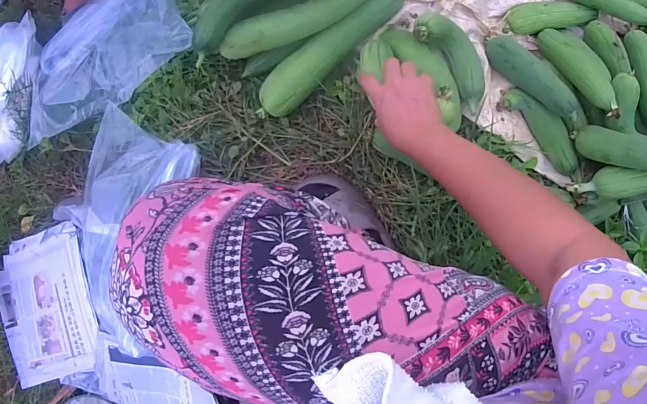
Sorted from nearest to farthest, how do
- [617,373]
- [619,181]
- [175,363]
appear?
[617,373] < [175,363] < [619,181]

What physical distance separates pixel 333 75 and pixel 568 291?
0.497 m

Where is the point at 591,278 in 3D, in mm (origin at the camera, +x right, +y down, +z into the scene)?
(183, 49, 220)

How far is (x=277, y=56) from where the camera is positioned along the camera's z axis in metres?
0.595

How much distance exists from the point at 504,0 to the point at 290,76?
36.2 cm

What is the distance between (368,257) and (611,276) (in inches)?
6.72

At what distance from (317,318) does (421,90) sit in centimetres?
33.2

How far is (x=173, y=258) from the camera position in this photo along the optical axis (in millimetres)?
193

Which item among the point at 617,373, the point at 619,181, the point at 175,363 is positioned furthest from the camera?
the point at 619,181

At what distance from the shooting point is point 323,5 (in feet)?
1.747

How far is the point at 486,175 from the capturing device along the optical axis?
1.172ft

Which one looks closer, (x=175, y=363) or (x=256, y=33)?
(x=175, y=363)

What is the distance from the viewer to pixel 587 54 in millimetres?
454

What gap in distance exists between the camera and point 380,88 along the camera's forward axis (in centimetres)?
47.2

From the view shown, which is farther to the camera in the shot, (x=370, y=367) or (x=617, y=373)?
(x=370, y=367)

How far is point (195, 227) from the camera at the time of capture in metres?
0.209

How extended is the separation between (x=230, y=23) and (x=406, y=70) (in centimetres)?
27.9

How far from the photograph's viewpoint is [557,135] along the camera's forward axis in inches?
20.27

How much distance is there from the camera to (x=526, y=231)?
0.304 m

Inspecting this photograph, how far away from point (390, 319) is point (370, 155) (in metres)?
0.413

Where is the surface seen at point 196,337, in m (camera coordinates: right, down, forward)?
(-0.071, 0.068, 0.194)

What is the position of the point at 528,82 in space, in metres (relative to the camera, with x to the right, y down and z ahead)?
(0.282, -0.183, 0.491)
